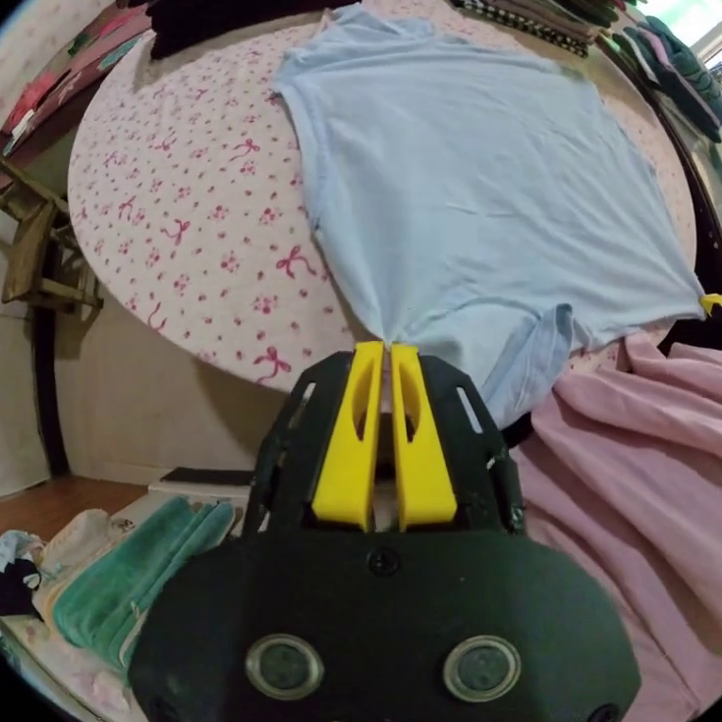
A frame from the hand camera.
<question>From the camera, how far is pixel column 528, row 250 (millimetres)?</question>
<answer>Pixel column 528, row 250 sits about 202 mm away.</answer>
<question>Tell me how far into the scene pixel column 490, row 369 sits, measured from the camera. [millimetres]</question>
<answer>Pixel column 490, row 369 sits about 197 mm away.</answer>
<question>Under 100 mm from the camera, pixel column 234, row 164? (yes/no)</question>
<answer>No</answer>
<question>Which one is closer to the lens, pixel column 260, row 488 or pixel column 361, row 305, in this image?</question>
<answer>Pixel column 260, row 488.</answer>
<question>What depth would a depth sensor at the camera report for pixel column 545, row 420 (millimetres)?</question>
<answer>Close to 190 mm.</answer>
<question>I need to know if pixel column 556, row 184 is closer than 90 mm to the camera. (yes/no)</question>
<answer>No</answer>
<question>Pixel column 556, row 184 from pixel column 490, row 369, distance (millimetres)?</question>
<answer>Looks like 216 mm.</answer>
